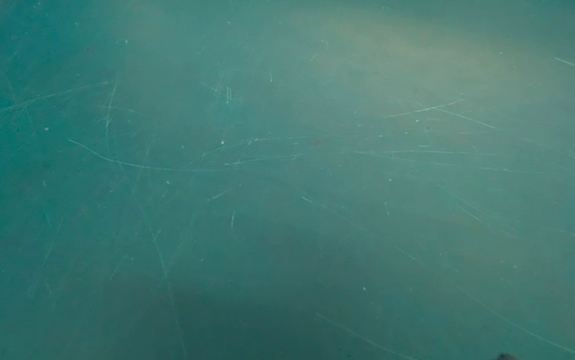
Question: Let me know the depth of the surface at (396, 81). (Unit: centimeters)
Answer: 23.6 centimeters

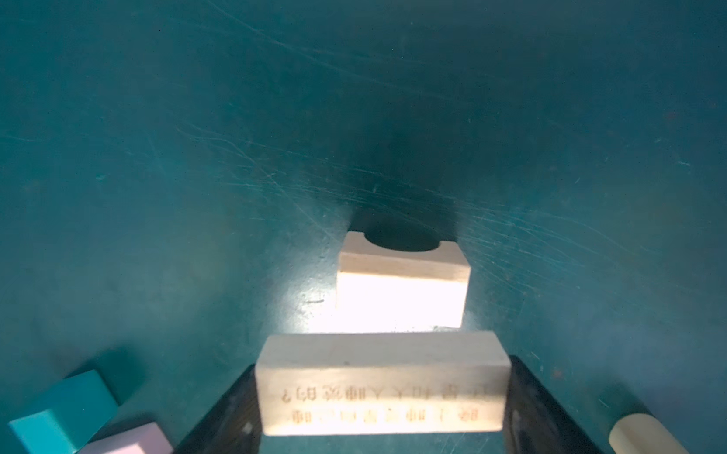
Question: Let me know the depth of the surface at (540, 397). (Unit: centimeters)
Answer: 7.7 centimeters

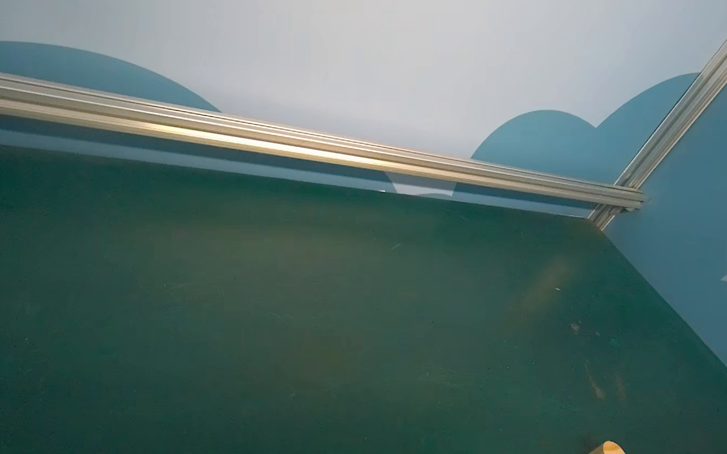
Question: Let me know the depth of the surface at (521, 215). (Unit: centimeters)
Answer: 73.7 centimeters

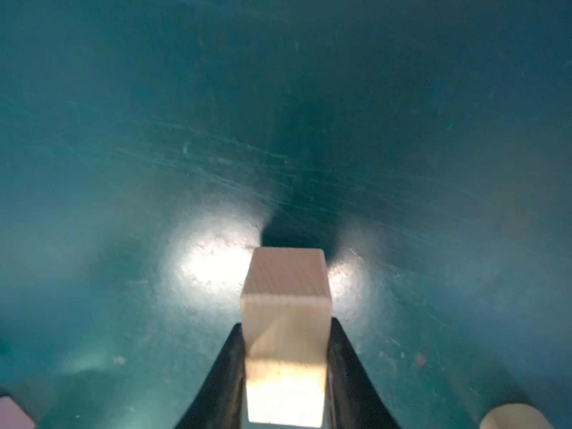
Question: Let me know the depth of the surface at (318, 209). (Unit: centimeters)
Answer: 10.2 centimeters

